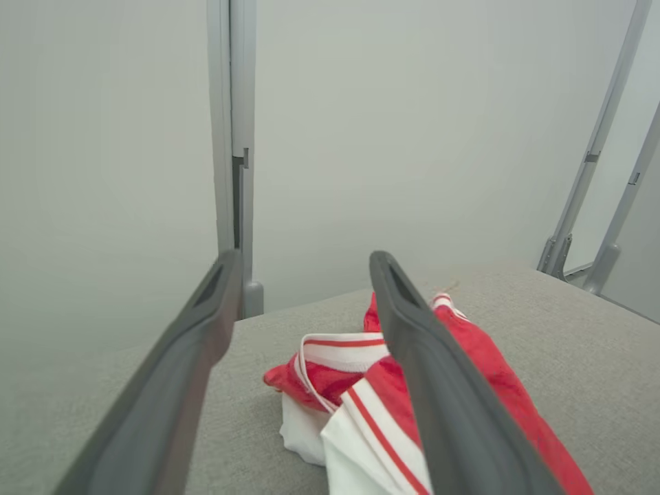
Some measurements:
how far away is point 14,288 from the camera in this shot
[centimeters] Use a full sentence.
In camera coordinates, point 14,288 has a depth of 45.5 cm.

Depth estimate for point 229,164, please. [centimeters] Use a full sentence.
The photo places point 229,164 at a depth of 53.5 cm.

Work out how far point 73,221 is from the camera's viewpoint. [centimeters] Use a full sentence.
From the viewpoint of this photo, point 73,221 is 45.8 cm away.

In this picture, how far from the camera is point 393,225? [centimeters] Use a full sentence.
Relative to the camera, point 393,225 sits at a depth of 76.1 cm.

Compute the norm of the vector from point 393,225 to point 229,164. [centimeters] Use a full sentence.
The 3D distance between point 393,225 and point 229,164 comes to 38.8 cm.

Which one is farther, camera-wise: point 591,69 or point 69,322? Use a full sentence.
Between point 591,69 and point 69,322, the object deeper in the scene is point 591,69.

